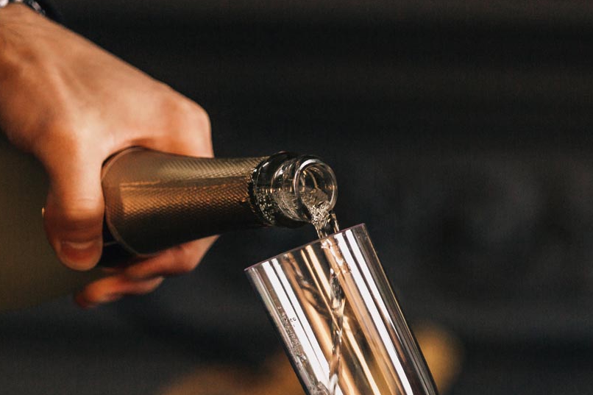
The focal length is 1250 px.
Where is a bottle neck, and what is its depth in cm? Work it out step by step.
Pixel: (207, 197)
Edges: (106, 206), (336, 185)
Apparent span = sqrt((336 - 106)**2 + (206 - 185)**2) = 231 px
Physical span ~ 9.7 cm
Distance = focal length * physical span / apparent span = 1250 * 9.7 / 231 = 52.5 cm
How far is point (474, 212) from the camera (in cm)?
85.4
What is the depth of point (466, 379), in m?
0.84
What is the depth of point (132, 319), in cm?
84.3
